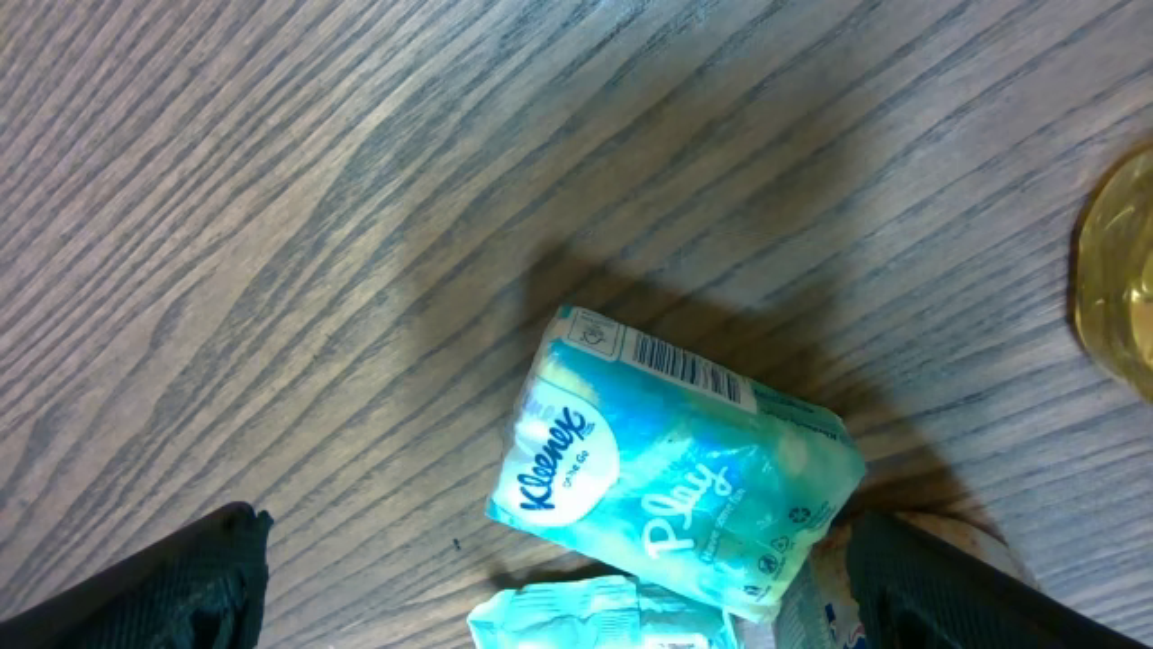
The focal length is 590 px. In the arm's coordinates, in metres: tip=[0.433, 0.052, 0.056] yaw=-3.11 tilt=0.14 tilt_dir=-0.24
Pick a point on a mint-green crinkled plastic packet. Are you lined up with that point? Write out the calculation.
Mint-green crinkled plastic packet: at (678, 471)
Where the gripper would land: (592, 423)
Gap right in the picture ~ 0.019 m
Gap up in the picture ~ -0.010 m
Picture right, in the arm's axes = (cos(yaw), sin(yaw)) = (cos(-3.11), sin(-3.11)) = (-1.000, -0.032)
Picture up, in the arm's axes = (-sin(yaw), cos(yaw)) = (0.032, -1.000)
Move = gap right * picture right + gap up * picture up = 0.019 * (-1.000, -0.032) + (-0.010) * (0.032, -1.000) = (-0.019, 0.009) m
Target = tip + move = (0.433, 0.052) + (-0.019, 0.009) = (0.414, 0.061) m
Distance to move = sqrt((-0.019)**2 + 0.009**2) = 0.021 m
Lined up (within 0.02 m)? 0.021 >= 0.02, so no
